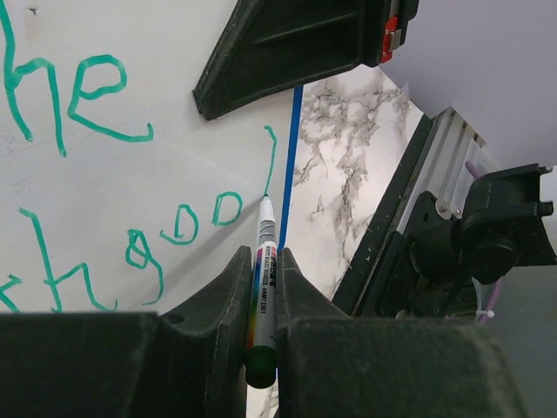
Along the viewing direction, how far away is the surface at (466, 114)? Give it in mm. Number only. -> 564
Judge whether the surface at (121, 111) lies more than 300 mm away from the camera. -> no
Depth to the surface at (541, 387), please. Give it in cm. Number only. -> 42.3
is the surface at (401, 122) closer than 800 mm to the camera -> yes
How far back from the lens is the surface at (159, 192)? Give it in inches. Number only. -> 6.6
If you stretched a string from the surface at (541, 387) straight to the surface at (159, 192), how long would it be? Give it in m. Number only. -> 0.517
